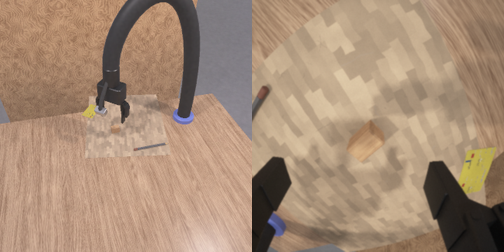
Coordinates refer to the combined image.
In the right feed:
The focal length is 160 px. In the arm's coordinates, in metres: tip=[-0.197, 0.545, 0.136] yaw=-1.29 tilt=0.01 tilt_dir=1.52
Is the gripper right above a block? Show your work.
Block: at (365, 141)
Spot straight below the gripper: (364, 118)
Offset right in the image ≈ 0.003 m
Offset up in the image ≈ -0.012 m
Image right, in the arm's axes = (cos(yaw), sin(yaw)) = (cos(-1.29), sin(-1.29)) = (0.277, -0.961)
Image up, in the arm's axes = (-sin(yaw), cos(yaw)) = (0.961, 0.277)
Move = offset right × image right + offset up × image up = 0.003 × (0.277, -0.961) + (-0.012) × (0.961, 0.277) = (-0.011, -0.006) m
New position = tip + move = (-0.197, 0.545) + (-0.011, -0.006) = (-0.208, 0.539) m
Length of the move = √((-0.011)² + (-0.006)²) = 0.013 m
Lined up (within 0.02 m)? 0.013 < 0.02, so yes
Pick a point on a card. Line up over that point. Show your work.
Card: at (476, 168)
Spot straight below the gripper: (364, 118)
Offset right in the image ≈ 0.160 m
Offset up in the image ≈ -0.073 m
Image right, in the arm's axes = (cos(yaw), sin(yaw)) = (cos(-1.29), sin(-1.29)) = (0.277, -0.961)
Image up, in the arm's axes = (-sin(yaw), cos(yaw)) = (0.961, 0.277)
Move = offset right × image right + offset up × image up = 0.160 × (0.277, -0.961) + (-0.073) × (0.961, 0.277) = (-0.026, -0.174) m
New position = tip + move = (-0.197, 0.545) + (-0.026, -0.174) = (-0.223, 0.371) m
Length of the move = √((-0.026)² + (-0.174)²) = 0.176 m
Lined up to begin with (within 0.02 m)? 0.176 ≥ 0.02, so no
